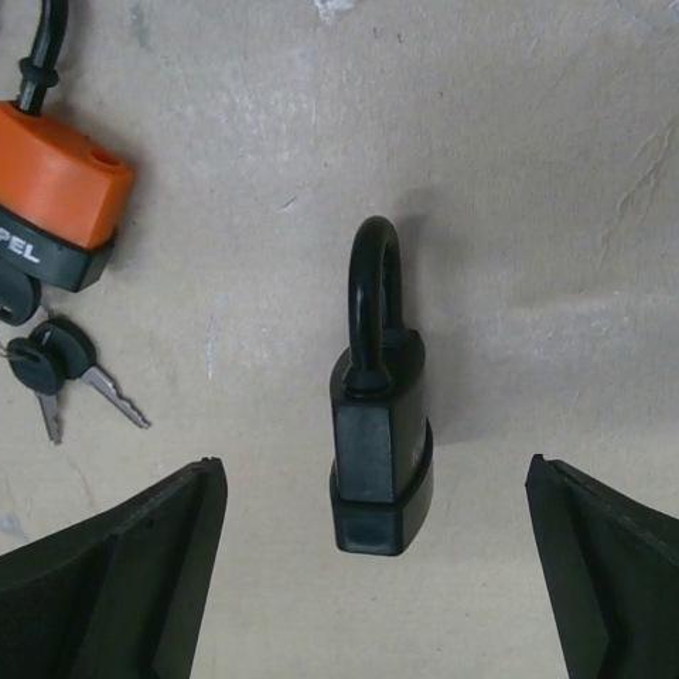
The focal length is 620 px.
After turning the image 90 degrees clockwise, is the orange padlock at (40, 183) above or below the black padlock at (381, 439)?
Above.
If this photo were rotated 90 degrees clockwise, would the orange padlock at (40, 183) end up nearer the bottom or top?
Top.
